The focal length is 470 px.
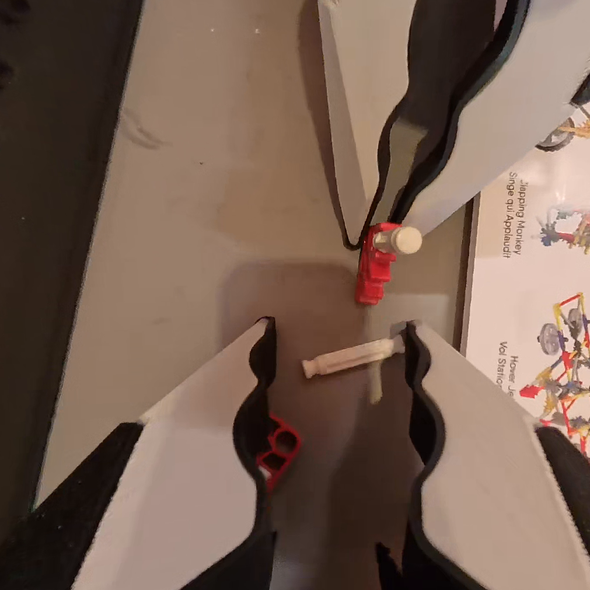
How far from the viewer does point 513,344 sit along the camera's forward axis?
134 millimetres

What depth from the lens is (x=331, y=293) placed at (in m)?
0.158

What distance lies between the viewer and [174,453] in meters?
0.085

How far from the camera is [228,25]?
18.9 centimetres

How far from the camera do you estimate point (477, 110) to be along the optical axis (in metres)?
0.118

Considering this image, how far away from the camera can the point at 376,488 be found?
138 millimetres

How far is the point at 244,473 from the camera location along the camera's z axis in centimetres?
7.9

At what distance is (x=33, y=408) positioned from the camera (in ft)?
0.483
